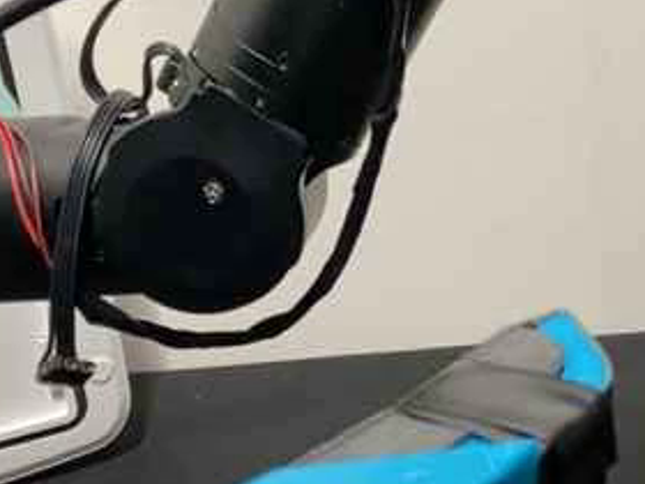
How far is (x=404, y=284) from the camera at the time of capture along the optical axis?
0.747m

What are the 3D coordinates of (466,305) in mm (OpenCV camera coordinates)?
(105, 47, 746)

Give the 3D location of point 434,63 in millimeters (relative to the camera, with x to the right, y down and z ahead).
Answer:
(77, -123, 703)

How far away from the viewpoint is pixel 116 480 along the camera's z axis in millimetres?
633

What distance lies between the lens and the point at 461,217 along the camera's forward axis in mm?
731

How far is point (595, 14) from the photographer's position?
0.687m

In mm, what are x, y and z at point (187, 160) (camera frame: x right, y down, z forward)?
(-36, -22, 280)

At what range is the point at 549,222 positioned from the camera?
0.726 m

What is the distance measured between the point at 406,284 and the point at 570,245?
12.2 centimetres

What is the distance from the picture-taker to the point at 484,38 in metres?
0.694

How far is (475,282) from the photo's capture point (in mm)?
741

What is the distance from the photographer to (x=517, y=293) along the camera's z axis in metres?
0.740

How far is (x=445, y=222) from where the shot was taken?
0.733m
